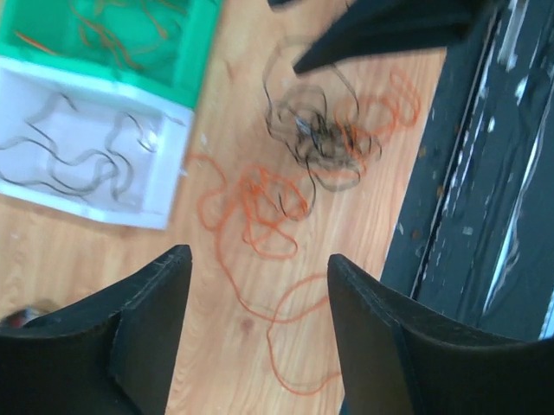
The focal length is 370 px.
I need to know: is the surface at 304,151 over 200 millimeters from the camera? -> yes
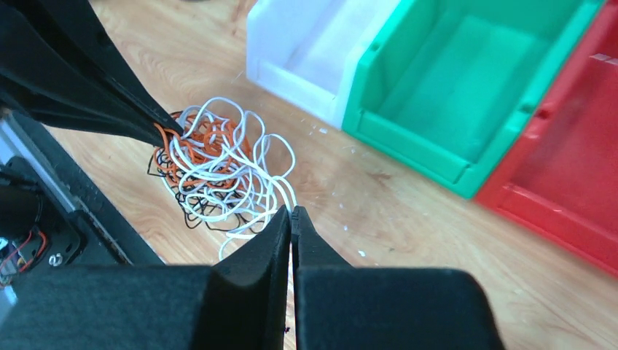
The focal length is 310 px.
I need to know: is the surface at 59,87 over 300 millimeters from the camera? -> no
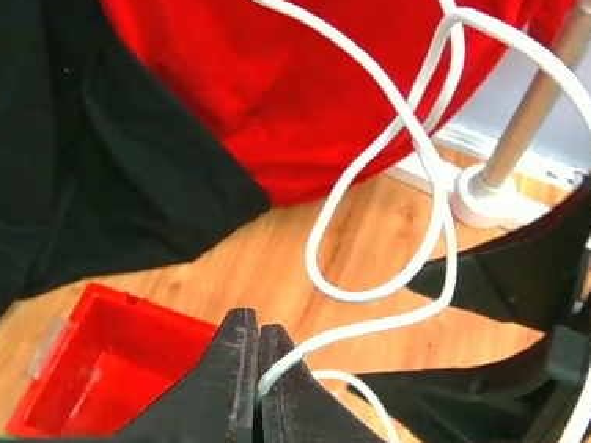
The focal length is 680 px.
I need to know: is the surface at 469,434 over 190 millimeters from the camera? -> yes
